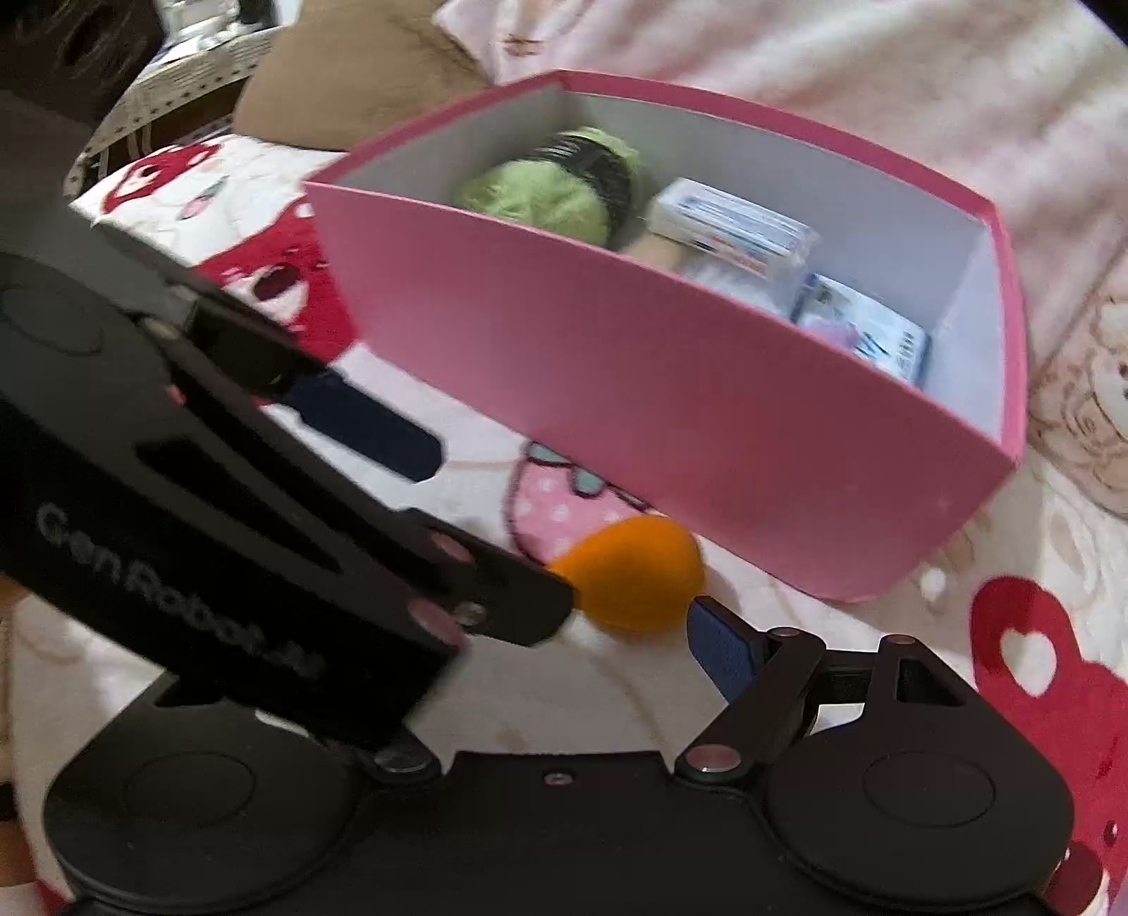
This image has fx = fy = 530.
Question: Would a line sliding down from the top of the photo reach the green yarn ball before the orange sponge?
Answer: yes

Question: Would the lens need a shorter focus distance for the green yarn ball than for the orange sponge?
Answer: no

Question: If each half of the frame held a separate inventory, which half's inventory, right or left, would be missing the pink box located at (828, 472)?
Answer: left

